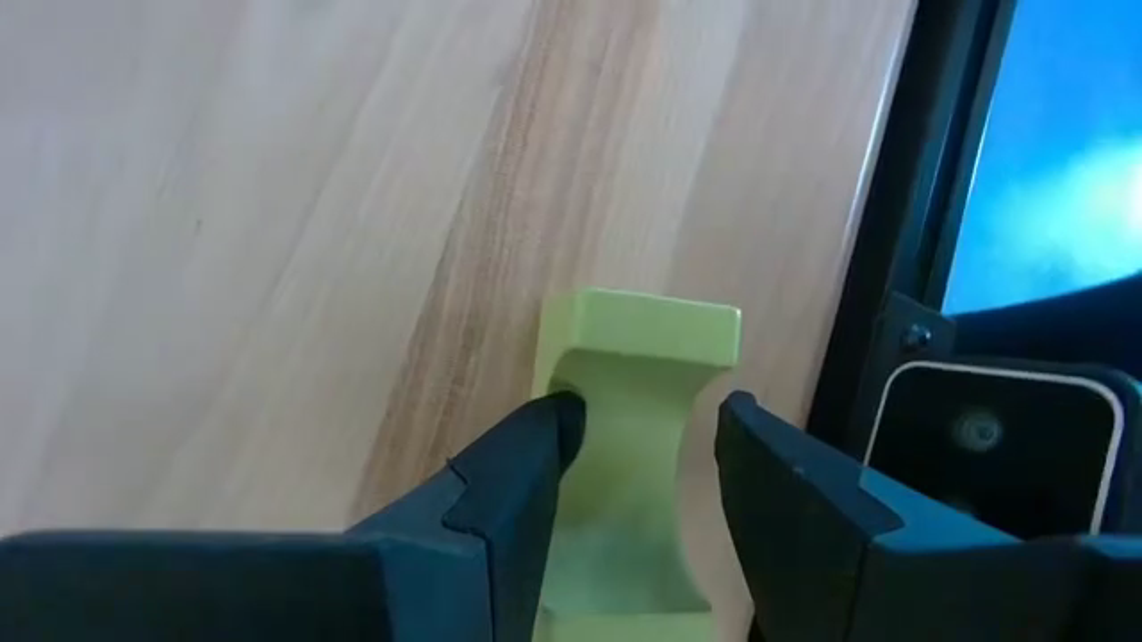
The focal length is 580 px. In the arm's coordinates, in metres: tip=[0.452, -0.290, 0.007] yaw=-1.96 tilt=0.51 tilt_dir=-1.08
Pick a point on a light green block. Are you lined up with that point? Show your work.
Light green block: at (634, 437)
Going straight down, the gripper lands at: (629, 428)
Gap right in the image ≈ -0.002 m
Gap up in the image ≈ -0.001 m
Image right, in the arm's axes = (cos(yaw), sin(yaw)) = (cos(-1.96), sin(-1.96)) = (-0.379, -0.925)
Image up, in the arm's axes = (-sin(yaw), cos(yaw)) = (0.925, -0.379)
Move = gap right × image right + gap up × image up = -0.002 × (-0.379, -0.925) + (-0.001) × (0.925, -0.379) = (0.000, 0.002) m
Goal = tip + move = (0.452, -0.290) + (0.000, 0.002) = (0.452, -0.288) m
Distance to move = √(0.000² + 0.002²) = 0.002 m
Lined up (within 0.02 m)? 0.002 < 0.02, so yes
